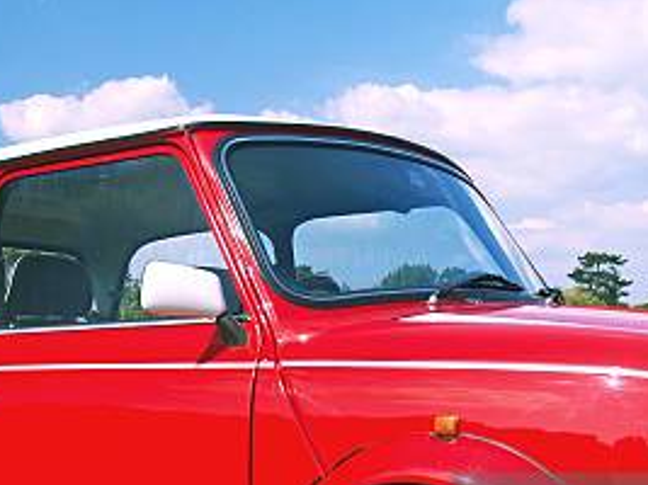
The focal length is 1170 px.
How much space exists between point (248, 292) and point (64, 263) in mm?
1056

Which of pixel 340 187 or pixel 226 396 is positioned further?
pixel 340 187

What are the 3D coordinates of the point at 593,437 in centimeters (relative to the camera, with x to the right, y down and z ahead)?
(64, 46, 274)

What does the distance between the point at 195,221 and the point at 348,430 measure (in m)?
1.04

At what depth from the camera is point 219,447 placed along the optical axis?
3.32 meters

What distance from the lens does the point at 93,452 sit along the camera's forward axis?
3615 mm

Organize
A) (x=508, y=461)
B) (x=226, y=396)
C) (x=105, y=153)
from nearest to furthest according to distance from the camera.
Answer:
(x=508, y=461), (x=226, y=396), (x=105, y=153)

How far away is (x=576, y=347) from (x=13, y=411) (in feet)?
6.44

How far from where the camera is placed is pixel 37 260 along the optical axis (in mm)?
4263

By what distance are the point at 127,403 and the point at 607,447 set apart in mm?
1527

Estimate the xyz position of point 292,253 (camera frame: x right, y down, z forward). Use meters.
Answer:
(-0.10, 0.04, 3.65)

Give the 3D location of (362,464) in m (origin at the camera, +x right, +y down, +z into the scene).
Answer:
(0.10, 0.58, 3.01)

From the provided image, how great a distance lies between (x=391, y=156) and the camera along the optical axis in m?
4.27

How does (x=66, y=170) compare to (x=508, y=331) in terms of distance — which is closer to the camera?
(x=508, y=331)

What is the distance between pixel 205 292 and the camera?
3.37m

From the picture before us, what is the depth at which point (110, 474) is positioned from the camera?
3559mm

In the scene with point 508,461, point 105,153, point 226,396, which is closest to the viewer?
point 508,461

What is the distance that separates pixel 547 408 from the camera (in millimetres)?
2815

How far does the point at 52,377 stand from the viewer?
382cm

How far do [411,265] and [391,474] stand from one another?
1153 mm

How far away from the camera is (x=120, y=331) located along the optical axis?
374cm

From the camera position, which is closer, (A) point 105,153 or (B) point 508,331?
(B) point 508,331

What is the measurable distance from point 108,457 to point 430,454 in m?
1.16
